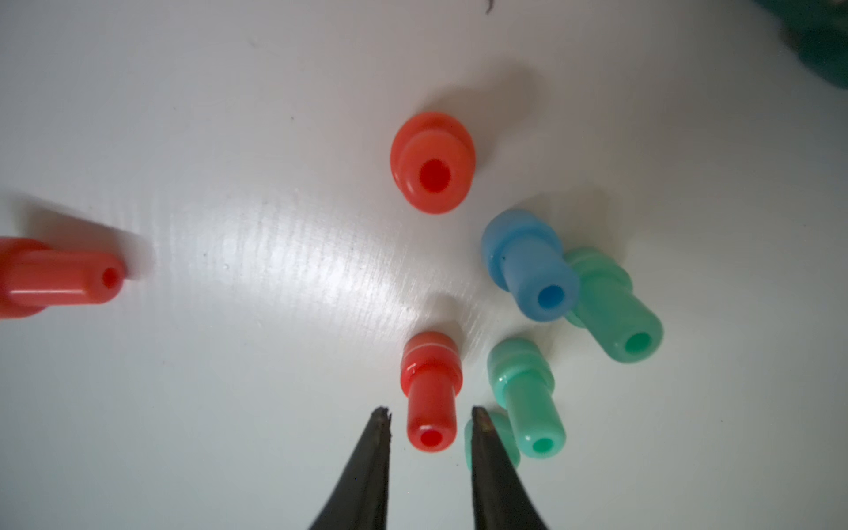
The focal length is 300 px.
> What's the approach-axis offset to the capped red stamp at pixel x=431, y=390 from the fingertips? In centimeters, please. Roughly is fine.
1 cm
